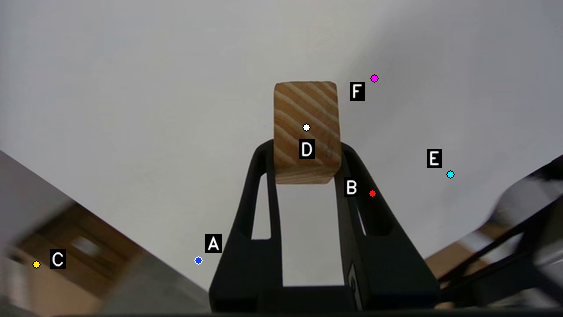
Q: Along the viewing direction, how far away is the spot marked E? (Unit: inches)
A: ~11.3 in.
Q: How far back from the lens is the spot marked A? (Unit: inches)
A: ~18.5 in.
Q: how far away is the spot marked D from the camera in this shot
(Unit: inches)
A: ~4.4 in.
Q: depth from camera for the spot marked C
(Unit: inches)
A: ~35.6 in.
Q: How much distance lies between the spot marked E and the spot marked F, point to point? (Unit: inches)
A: ~5.0 in.
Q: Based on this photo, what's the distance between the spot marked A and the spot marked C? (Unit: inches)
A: ~31.6 in.
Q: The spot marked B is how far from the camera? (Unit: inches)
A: ~3.8 in.
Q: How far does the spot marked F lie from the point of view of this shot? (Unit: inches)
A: ~10.3 in.
